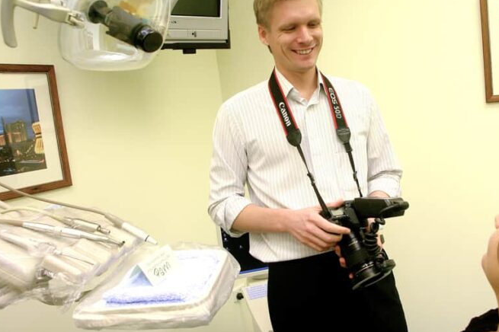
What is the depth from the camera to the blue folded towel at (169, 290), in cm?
88.5
